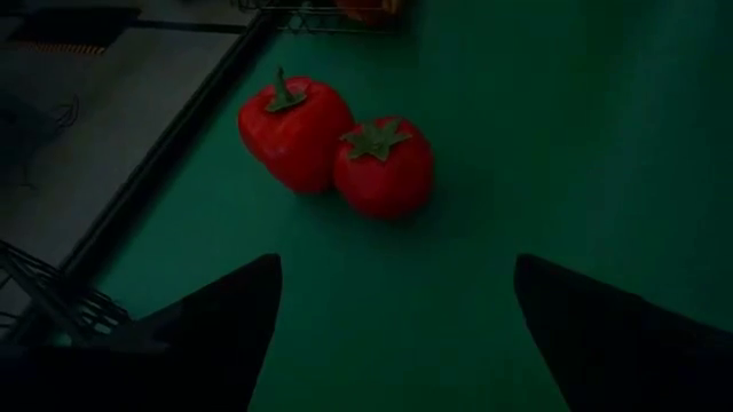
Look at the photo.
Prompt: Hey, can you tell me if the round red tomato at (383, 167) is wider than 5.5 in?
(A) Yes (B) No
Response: B

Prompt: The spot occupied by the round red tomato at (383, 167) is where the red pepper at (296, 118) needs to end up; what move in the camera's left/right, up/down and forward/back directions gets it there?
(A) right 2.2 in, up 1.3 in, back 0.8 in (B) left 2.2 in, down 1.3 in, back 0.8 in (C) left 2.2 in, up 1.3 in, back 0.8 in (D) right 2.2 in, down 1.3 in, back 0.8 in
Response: D

